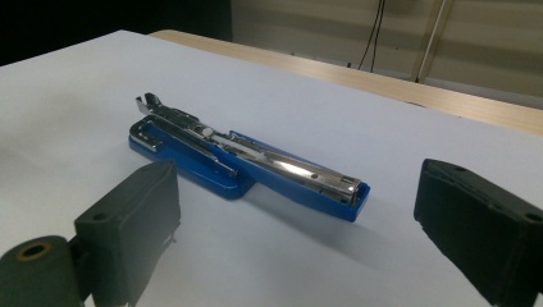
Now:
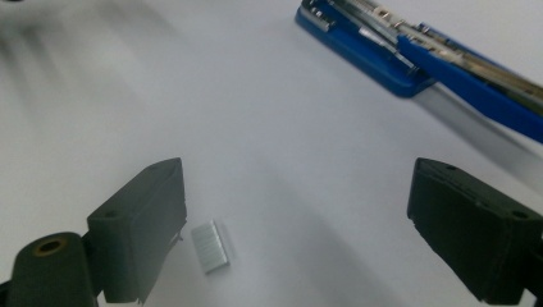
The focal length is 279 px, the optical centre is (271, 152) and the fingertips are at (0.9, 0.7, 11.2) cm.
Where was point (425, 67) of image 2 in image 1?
[240, 168]
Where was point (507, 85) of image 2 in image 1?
[298, 173]
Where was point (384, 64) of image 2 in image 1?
[210, 172]
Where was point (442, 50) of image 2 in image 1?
[248, 151]
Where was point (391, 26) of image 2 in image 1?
[205, 138]
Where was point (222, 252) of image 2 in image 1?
out of view
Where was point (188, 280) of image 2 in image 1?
out of view
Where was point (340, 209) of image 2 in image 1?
out of view
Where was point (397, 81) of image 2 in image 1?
[224, 185]
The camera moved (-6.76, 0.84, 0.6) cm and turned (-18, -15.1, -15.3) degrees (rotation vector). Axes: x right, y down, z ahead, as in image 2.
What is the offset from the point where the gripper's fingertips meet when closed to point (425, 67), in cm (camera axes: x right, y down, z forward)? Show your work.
In image 1: (240, 168)
Lens distortion: small
Corrected for the turn = (240, 168) rotated by (18, 15.1, 15.3) degrees = (323, 80)
Shift in x = 323 - 425 = -102 px
Pixels from centre = 323 - 271 = 52 px
Depth = (focal length × move right - pixels from centre × move ahead) / shift = (279 × (-6.76) - 52 × 0.6) / (-102) = (-1886.04 - 31.2) / (-102) = -1917.24 / (-102) = 18.8 cm
Right of the camera = (x - centre x) × depth / focal length = (425 - 271) × 18.8 / 279 = 10.4 cm
Down from the camera = (y - centre y) × depth / focal length = (67 - 152) × 18.8 / 279 = -5.7 cm
Offset = (right, down, depth) - fingertips = (10.4, -5.7, 18.8) - (0.9, 0.7, 11.2) = (9.5, -6.4, 7.6) cm
Between the fingers? no
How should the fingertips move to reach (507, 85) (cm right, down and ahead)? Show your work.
In image 1: (298, 173)
Lens distortion: small
Corrected for the turn = (298, 173) rotated by (18, 15.1, 15.3) degrees = (382, 101)
Shift in x = 382 - 507 = -125 px
Pixels from centre = 382 - 271 = 111 px
Depth = (focal length × move right - pixels from centre × move ahead) / shift = (279 × (-6.76) - 111 × 0.6) / (-125) = (-1886.04 - 66.6) / (-125) = -1952.64 / (-125) = 15.6 cm
Right of the camera ≈ 13.4 cm
Down from the camera ≈ -3.9 cm
Offset = (right, down, depth) - fingertips = (13.4, -3.9, 15.6) - (0.9, 0.7, 11.2) = (12.5, -4.6, 4.4) cm
Between the fingers? no
